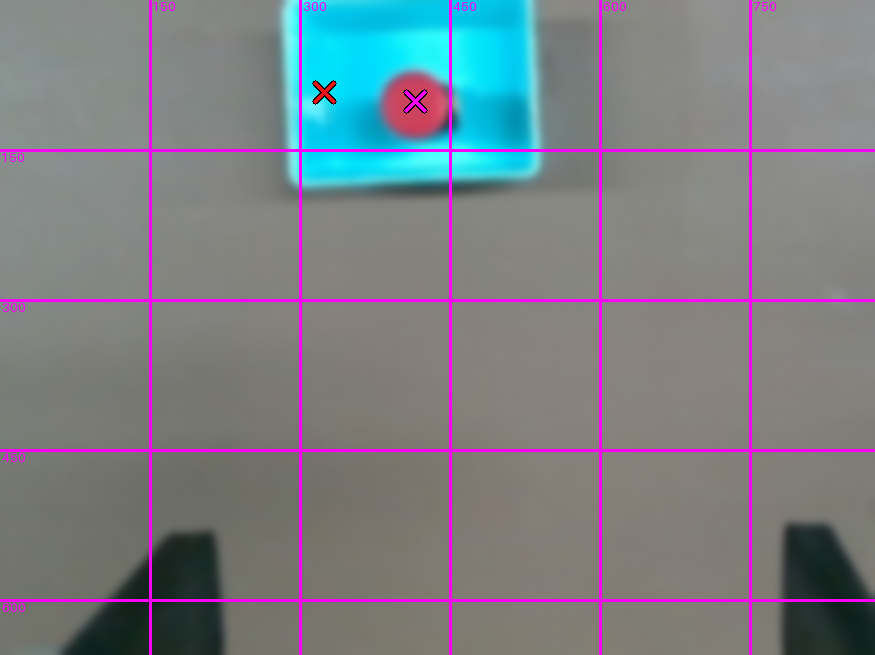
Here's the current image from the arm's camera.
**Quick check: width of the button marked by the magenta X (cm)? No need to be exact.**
~4cm.

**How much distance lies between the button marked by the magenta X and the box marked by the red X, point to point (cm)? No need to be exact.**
~10cm.

